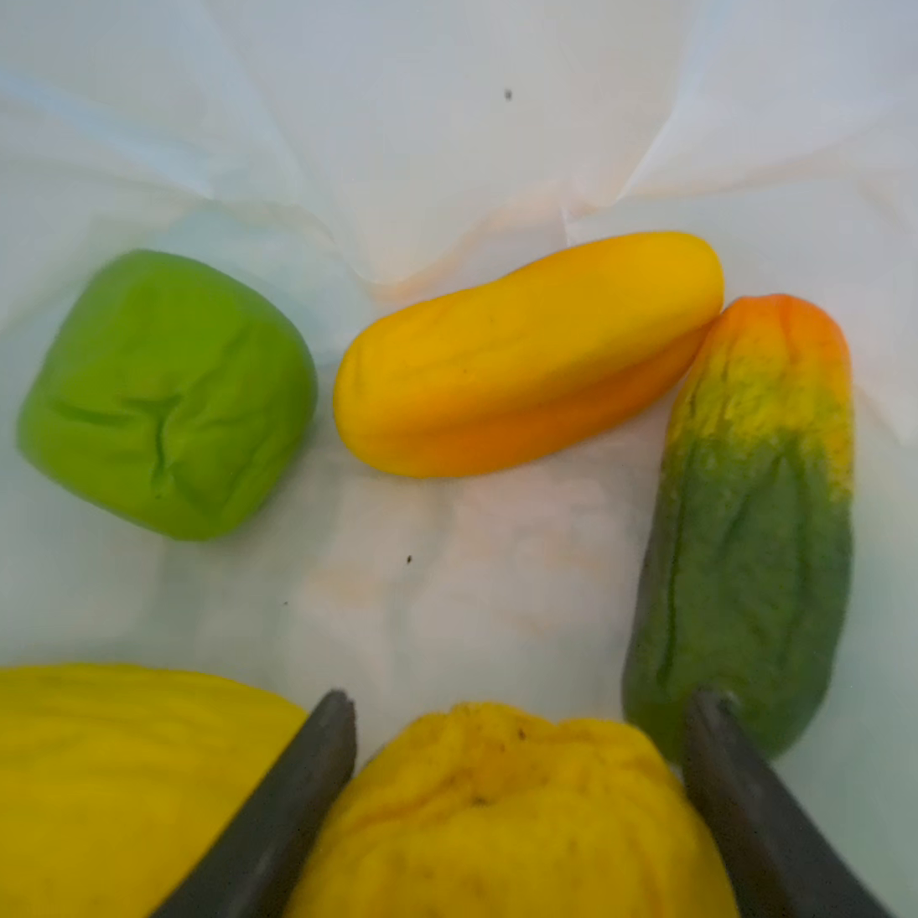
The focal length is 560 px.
**Question:** Would you say the long yellow fruit located at (522, 364) is narrower than 2 cm? Format: JSON
**Answer:** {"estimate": false}

**Question:** Relative to the wrinkled yellow fruit located at (505, 815), is the long yellow fruit located at (522, 364) farther from or closer to the camera? Format: JSON
**Answer:** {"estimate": "farther"}

**Question:** Down or up: in the picture, where is the wrinkled yellow fruit located at (505, 815) compared with the green fruit located at (170, 402)? Format: JSON
**Answer:** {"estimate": "down"}

**Question:** Seen in the photo, is the green fruit located at (170, 402) positioned left or right of the wrinkled yellow fruit located at (505, 815)? Format: JSON
**Answer:** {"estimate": "left"}

**Question:** Toward the long yellow fruit located at (522, 364), does the wrinkled yellow fruit located at (505, 815) need to move up or down in the image? Format: JSON
**Answer:** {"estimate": "up"}

**Question:** Relative to where the wrinkled yellow fruit located at (505, 815) is, is the green fruit located at (170, 402) closer to the lens or farther from it? Format: JSON
**Answer:** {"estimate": "farther"}

**Question:** The long yellow fruit located at (522, 364) is the destination. Which way should the green fruit located at (170, 402) be pushed: left or right? Format: JSON
**Answer:** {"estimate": "right"}

